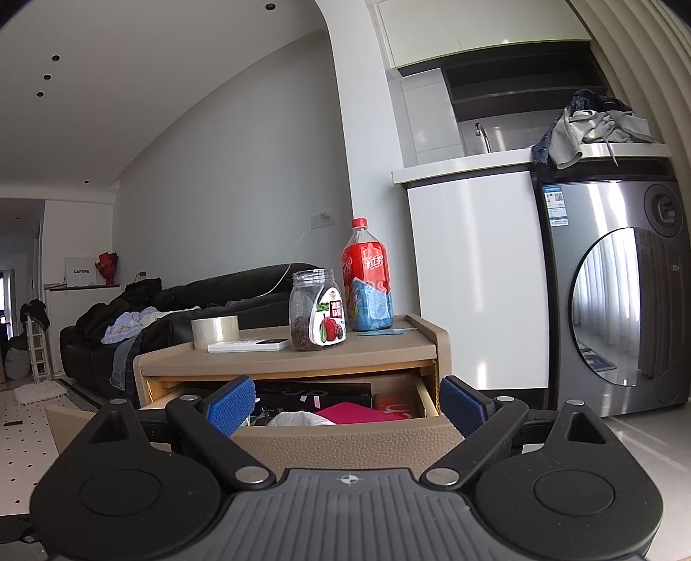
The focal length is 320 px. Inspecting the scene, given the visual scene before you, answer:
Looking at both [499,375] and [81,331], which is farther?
[81,331]

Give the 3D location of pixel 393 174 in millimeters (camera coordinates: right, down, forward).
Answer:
(180, -502, 1137)

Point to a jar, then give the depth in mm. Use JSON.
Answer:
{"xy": [318, 317], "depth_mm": 418}

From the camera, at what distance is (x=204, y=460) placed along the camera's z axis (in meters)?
0.063

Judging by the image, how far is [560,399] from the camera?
86.7cm

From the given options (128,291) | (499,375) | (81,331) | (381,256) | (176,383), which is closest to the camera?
(176,383)

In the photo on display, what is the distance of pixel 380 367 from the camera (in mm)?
386

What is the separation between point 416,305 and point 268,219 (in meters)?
1.366

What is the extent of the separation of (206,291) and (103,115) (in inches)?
86.84

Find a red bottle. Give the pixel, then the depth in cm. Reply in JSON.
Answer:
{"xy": [367, 276], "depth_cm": 58.4}

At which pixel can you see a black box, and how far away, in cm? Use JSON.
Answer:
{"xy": [311, 391], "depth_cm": 43.8}

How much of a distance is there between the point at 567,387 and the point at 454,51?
159.7cm

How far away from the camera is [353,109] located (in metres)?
1.305

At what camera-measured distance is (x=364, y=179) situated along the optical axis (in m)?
1.314

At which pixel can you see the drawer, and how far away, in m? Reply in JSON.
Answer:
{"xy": [346, 445], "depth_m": 0.176}

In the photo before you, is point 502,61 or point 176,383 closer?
point 176,383

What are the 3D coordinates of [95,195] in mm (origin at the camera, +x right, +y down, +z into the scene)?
(-3580, -1598, 3358)

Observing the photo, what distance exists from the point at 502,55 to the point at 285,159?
1.554 m

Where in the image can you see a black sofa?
(173,311)

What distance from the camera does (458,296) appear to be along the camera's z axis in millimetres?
1072

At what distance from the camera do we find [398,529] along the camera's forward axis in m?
0.042

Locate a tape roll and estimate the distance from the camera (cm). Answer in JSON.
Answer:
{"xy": [215, 331], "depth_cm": 54.4}

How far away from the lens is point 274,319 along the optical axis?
4.514 ft
